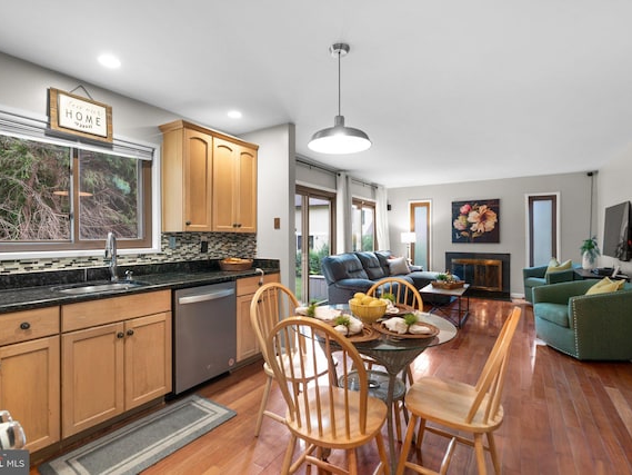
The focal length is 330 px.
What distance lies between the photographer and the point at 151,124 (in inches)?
118

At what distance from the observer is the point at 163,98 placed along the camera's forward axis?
2.85 metres

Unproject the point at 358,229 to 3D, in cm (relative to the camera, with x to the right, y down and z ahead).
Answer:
(89, -17, 709)

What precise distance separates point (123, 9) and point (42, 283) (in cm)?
183

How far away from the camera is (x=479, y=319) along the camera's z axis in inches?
202

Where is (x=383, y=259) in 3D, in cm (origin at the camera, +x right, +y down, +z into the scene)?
(132, 44, 658)

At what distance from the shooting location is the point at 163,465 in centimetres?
180

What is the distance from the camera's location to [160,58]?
2.24m

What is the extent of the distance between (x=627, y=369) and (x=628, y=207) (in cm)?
210

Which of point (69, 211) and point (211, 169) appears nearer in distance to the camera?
point (69, 211)

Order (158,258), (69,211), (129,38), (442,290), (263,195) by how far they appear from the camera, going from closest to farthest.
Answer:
1. (129,38)
2. (69,211)
3. (158,258)
4. (263,195)
5. (442,290)

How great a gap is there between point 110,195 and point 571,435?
150 inches

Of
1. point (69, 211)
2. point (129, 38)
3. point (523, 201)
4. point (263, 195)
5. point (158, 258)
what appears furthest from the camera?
point (523, 201)

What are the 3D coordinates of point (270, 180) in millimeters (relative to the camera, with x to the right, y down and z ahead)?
(-492, -608, 3559)

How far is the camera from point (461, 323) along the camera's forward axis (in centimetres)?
484

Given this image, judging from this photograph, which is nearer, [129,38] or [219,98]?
[129,38]

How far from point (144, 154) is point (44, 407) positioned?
6.70 ft

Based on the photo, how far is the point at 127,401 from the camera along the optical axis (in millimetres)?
2175

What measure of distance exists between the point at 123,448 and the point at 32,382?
0.63 m

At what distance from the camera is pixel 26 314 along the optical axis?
1720 mm

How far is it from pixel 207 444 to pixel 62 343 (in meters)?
1.03

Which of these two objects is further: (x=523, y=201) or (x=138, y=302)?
(x=523, y=201)

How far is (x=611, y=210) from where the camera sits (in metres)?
4.98
